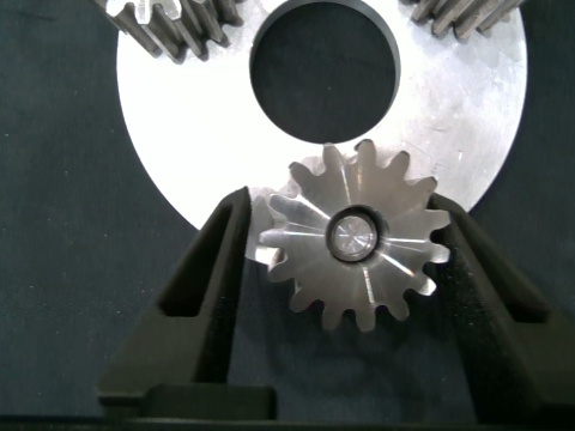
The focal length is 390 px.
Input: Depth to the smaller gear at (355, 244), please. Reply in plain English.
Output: The smaller gear at (355, 244) sits 103 mm from the camera.
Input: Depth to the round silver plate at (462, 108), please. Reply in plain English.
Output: The round silver plate at (462, 108) sits 130 mm from the camera.
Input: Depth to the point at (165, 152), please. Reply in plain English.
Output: The point at (165, 152) sits 132 mm from the camera.
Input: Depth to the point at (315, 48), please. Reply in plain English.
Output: The point at (315, 48) sits 138 mm from the camera.
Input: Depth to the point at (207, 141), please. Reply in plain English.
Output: The point at (207, 141) sits 131 mm from the camera.
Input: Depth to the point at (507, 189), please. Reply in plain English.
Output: The point at (507, 189) sits 141 mm from the camera.
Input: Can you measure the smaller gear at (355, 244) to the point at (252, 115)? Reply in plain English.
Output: The straight-line distance between the smaller gear at (355, 244) and the point at (252, 115) is 57 mm.
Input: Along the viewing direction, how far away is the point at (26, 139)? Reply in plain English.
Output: The point at (26, 139) has a depth from the camera of 140 mm.
